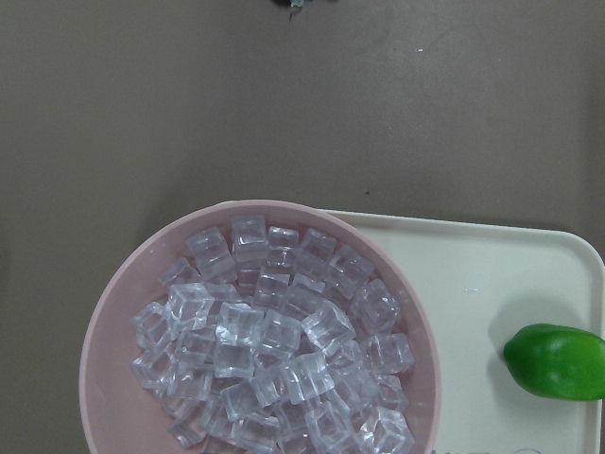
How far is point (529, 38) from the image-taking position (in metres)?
0.347

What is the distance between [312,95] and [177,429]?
0.881ft

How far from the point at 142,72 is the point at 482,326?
34.1 cm

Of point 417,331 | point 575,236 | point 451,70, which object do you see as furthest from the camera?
point 451,70

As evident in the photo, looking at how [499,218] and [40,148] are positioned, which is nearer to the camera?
[499,218]

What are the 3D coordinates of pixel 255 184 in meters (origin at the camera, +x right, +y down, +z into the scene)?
(-0.039, -0.033, 0.352)

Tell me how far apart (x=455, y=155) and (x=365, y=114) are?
3.06 inches

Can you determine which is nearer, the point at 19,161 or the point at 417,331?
the point at 417,331

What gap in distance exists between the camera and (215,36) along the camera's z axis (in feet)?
1.198

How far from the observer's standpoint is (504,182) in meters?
0.339

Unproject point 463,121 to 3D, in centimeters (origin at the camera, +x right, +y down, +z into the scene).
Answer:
(12.6, -8.2, 34.5)

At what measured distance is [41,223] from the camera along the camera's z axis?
1.183ft

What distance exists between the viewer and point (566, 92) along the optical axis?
1.120ft

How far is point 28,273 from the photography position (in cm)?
35.8

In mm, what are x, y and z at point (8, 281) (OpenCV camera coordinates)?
(-242, 46, 358)

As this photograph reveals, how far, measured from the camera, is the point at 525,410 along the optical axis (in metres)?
0.321

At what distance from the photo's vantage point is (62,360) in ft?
1.146

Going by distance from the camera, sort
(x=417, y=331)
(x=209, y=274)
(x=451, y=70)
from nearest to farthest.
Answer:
(x=417, y=331), (x=209, y=274), (x=451, y=70)

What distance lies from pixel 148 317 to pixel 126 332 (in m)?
0.016

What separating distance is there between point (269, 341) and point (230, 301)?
38 millimetres

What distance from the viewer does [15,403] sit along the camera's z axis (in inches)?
13.74

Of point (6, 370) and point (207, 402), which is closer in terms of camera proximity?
point (207, 402)

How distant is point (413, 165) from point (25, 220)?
0.321 m
